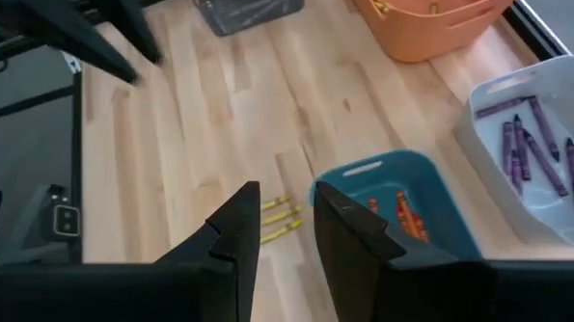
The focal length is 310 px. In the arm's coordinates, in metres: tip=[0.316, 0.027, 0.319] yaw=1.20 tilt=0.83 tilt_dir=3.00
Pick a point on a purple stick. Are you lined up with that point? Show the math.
Purple stick: pixel (553, 177)
Where the gripper would land, going straight down: (335, 268)
Error right in the picture ≈ 0.271 m
Error up in the picture ≈ 0.097 m
Picture right, in the arm's axes = (cos(yaw), sin(yaw)) = (cos(1.20), sin(1.20)) = (0.362, 0.932)
Picture up, in the arm's axes = (-sin(yaw), cos(yaw)) = (-0.932, 0.362)
Move = error right × picture right + error up × picture up = 0.271 × (0.362, 0.932) + 0.097 × (-0.932, 0.362) = (0.008, 0.288) m
Goal = tip + move = (0.316, 0.027) + (0.008, 0.288) = (0.324, 0.315) m
Length of the move = √(0.008² + 0.288²) = 0.288 m
Lined up (within 0.02 m)? 0.288 ≥ 0.02, so no
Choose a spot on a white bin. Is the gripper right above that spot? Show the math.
White bin: pixel (540, 80)
Where the gripper would land, going straight down: (335, 268)
Error right in the picture ≈ 0.276 m
Error up in the picture ≈ 0.210 m
Picture right, in the arm's axes = (cos(yaw), sin(yaw)) = (cos(1.20), sin(1.20)) = (0.362, 0.932)
Picture up, in the arm's axes = (-sin(yaw), cos(yaw)) = (-0.932, 0.362)
Move = error right × picture right + error up × picture up = 0.276 × (0.362, 0.932) + 0.210 × (-0.932, 0.362) = (-0.096, 0.333) m
Goal = tip + move = (0.316, 0.027) + (-0.096, 0.333) = (0.220, 0.360) m
Length of the move = √((-0.096)² + 0.333²) = 0.347 m
Lined up (within 0.02 m)? 0.347 ≥ 0.02, so no
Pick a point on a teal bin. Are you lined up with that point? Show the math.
Teal bin: pixel (401, 171)
Where the gripper would land, going straight down: (335, 268)
Error right in the picture ≈ 0.094 m
Error up in the picture ≈ 0.107 m
Picture right, in the arm's axes = (cos(yaw), sin(yaw)) = (cos(1.20), sin(1.20)) = (0.362, 0.932)
Picture up, in the arm's axes = (-sin(yaw), cos(yaw)) = (-0.932, 0.362)
Move = error right × picture right + error up × picture up = 0.094 × (0.362, 0.932) + 0.107 × (-0.932, 0.362) = (-0.066, 0.126) m
Goal = tip + move = (0.316, 0.027) + (-0.066, 0.126) = (0.250, 0.153) m
Length of the move = √((-0.066)² + 0.126²) = 0.142 m
Lined up (within 0.02 m)? 0.142 ≥ 0.02, so no
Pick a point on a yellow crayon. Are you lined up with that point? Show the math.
Yellow crayon: pixel (279, 216)
Where the gripper would land, going straight down: (335, 268)
Error right in the picture ≈ -0.068 m
Error up in the picture ≈ 0.068 m
Picture right, in the arm's axes = (cos(yaw), sin(yaw)) = (cos(1.20), sin(1.20)) = (0.362, 0.932)
Picture up, in the arm's axes = (-sin(yaw), cos(yaw)) = (-0.932, 0.362)
Move = error right × picture right + error up × picture up = -0.068 × (0.362, 0.932) + 0.068 × (-0.932, 0.362) = (-0.088, -0.039) m
Goal = tip + move = (0.316, 0.027) + (-0.088, -0.039) = (0.228, -0.012) m
Length of the move = √((-0.088)² + (-0.039)²) = 0.096 m
Lined up (within 0.02 m)? 0.096 ≥ 0.02, so no
